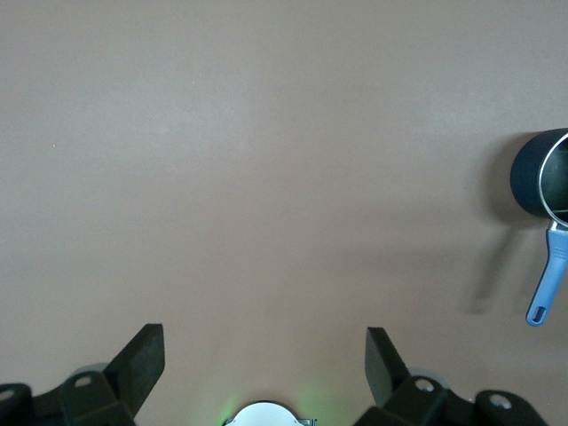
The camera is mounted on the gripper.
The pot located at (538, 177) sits 21.3 inches from the camera.
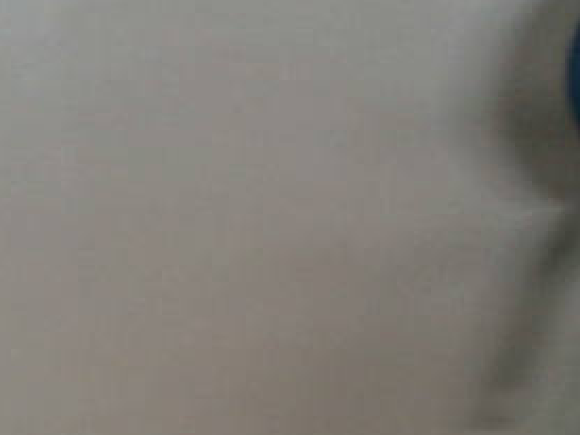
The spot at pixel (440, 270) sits 24.2 inches from the camera.
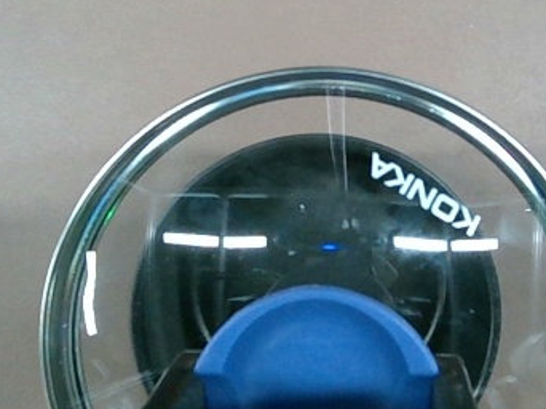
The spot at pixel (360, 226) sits 7.2 inches from the camera.
